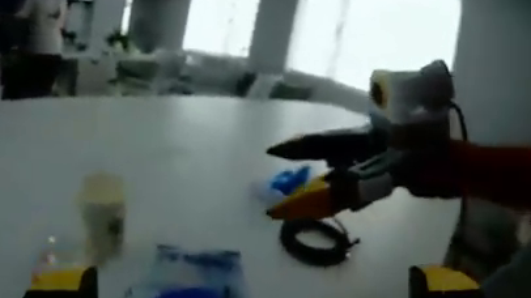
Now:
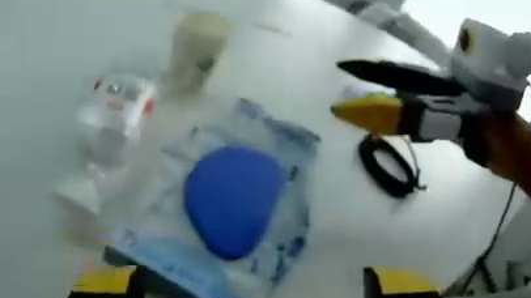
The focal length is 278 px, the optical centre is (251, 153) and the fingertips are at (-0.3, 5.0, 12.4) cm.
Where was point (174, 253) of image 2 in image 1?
out of view
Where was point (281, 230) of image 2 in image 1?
out of view
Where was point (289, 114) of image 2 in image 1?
[206, 237]
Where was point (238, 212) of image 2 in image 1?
out of view
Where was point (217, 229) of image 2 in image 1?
out of view
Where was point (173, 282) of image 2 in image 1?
out of view
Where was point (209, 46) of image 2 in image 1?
[113, 209]
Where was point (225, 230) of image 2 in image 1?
out of view
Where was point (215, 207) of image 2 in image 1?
out of view
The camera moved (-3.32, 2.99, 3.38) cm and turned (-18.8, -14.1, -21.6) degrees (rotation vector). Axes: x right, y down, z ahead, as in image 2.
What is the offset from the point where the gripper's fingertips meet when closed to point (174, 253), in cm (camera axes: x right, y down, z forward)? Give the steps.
In image 1: out of view, so can't triangulate
Depth by eye ~ 16.4 cm
Right of the camera ~ -4.9 cm
Down from the camera ~ 6.4 cm
From the fingertips = (right, down, depth) - fingertips = (-4.9, 6.4, 16.4) - (-0.3, 5.0, 12.4) = (-4.6, 1.4, 4.0) cm
If I closed now, would that point be between the fingertips? no
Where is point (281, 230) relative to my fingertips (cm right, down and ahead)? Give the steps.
In image 1: out of view, so can't triangulate
Depth by eye ~ 21.8 cm
Right of the camera ~ 2.4 cm
Down from the camera ~ 6.2 cm
From the fingertips = (right, down, depth) - fingertips = (2.4, 6.2, 21.8) - (-0.3, 5.0, 12.4) = (2.7, 1.2, 9.4) cm
If I closed now, would that point be between the fingertips? no
